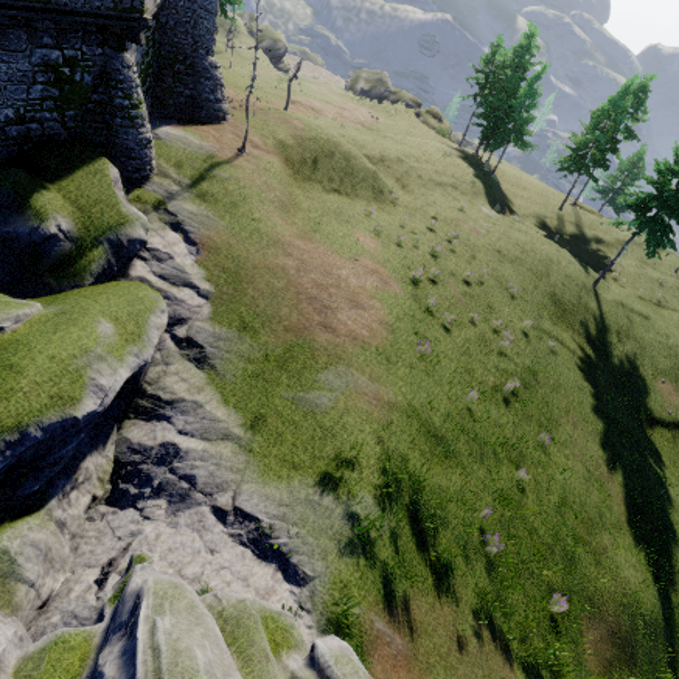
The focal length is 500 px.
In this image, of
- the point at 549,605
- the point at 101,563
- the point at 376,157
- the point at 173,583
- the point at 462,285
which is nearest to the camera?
the point at 173,583

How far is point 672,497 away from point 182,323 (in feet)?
79.9

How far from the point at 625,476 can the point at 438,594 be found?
48.2 ft

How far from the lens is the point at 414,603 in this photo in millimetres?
13479

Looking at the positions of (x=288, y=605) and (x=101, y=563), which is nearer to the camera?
(x=288, y=605)

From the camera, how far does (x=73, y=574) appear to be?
12141mm

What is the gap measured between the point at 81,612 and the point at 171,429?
5.58 m

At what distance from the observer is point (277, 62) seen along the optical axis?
75.2m

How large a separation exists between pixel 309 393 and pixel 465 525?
6545 mm

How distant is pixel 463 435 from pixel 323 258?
33.2 feet

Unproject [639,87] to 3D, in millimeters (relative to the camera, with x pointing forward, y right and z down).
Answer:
(44779, 28647, -24083)

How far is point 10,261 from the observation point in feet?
57.1

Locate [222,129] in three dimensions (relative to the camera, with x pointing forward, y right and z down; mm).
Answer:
(29154, -6957, -12672)

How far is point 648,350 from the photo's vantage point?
3243 centimetres

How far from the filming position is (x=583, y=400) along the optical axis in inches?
1058

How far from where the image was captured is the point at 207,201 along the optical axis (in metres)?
23.2

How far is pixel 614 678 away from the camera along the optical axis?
59.1 ft

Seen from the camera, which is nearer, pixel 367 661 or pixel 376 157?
pixel 367 661

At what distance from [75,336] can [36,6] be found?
11864 millimetres

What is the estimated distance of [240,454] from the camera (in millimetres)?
14683

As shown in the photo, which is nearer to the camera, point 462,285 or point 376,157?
point 462,285

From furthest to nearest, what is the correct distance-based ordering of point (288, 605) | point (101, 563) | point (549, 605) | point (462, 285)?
point (462, 285) → point (549, 605) → point (101, 563) → point (288, 605)

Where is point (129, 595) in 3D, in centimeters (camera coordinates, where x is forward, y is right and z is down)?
(791, -314, 381)
